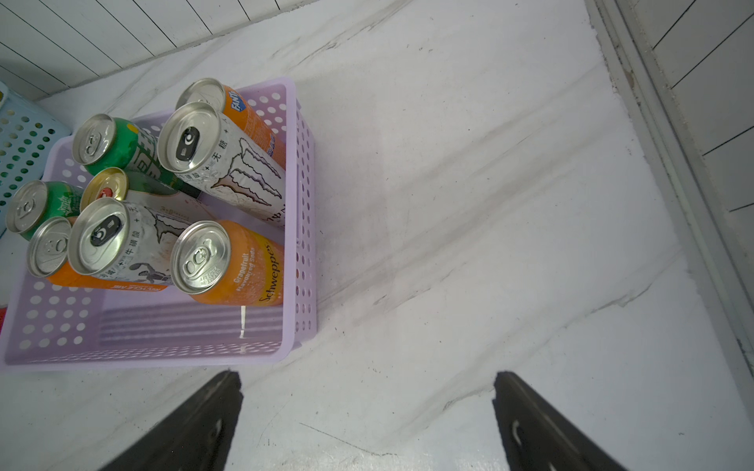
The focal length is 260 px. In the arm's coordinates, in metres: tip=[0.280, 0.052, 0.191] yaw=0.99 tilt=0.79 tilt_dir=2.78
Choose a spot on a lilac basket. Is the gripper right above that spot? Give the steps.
Lilac basket: at (69, 327)
Spot straight below the gripper: (407, 347)
Offset right in the picture ≈ -0.405 m
Offset up in the picture ≈ 0.013 m
Picture right, in the arm's axes = (cos(yaw), sin(yaw)) = (cos(0.99), sin(0.99)) = (0.549, 0.836)
Picture up, in the arm's axes = (-sin(yaw), cos(yaw)) = (-0.836, 0.549)
Move = offset right × picture right + offset up × picture up = -0.405 × (0.549, 0.836) + 0.013 × (-0.836, 0.549) = (-0.233, -0.331) m
Target = tip + move = (0.280, 0.052) + (-0.233, -0.331) = (0.047, -0.279) m
Distance to move = √((-0.233)² + (-0.331)²) = 0.405 m
Lined up (within 0.02 m)? 0.405 ≥ 0.02, so no
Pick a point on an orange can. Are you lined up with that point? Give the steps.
Orange can: at (226, 262)
Spot straight below the gripper: (407, 347)
Offset right in the picture ≈ -0.122 m
Offset up in the picture ≈ 0.061 m
Picture right, in the arm's axes = (cos(yaw), sin(yaw)) = (cos(0.99), sin(0.99)) = (0.549, 0.836)
Picture up, in the arm's axes = (-sin(yaw), cos(yaw)) = (-0.836, 0.549)
Move = offset right × picture right + offset up × picture up = -0.122 × (0.549, 0.836) + 0.061 × (-0.836, 0.549) = (-0.118, -0.069) m
Target = tip + move = (0.280, 0.052) + (-0.118, -0.069) = (0.162, -0.017) m
Distance to move = √((-0.118)² + (-0.069)²) = 0.137 m
Lined up (within 0.02 m)? 0.137 ≥ 0.02, so no
